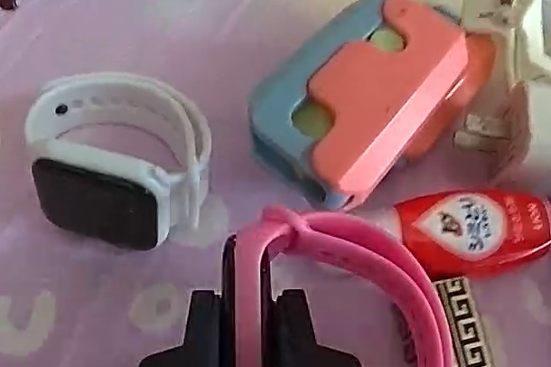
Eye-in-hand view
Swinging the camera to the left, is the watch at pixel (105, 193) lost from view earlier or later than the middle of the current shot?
later

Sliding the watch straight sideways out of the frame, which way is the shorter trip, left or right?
left

